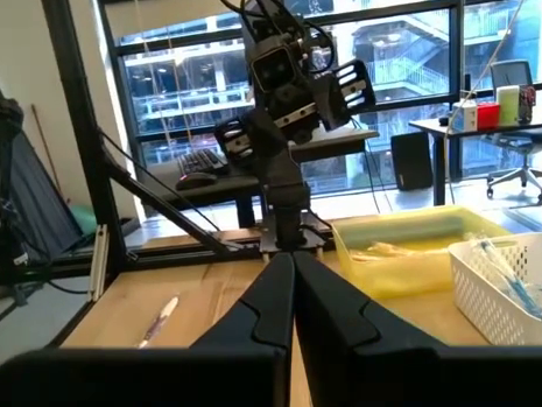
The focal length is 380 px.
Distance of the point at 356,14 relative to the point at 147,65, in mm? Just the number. 1964
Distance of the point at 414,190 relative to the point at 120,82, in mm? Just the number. 2901
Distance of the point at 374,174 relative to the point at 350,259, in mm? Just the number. 3231
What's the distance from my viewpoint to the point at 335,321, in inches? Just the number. 2.6
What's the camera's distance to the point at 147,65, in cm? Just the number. 347.6
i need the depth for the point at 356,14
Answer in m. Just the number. 3.389
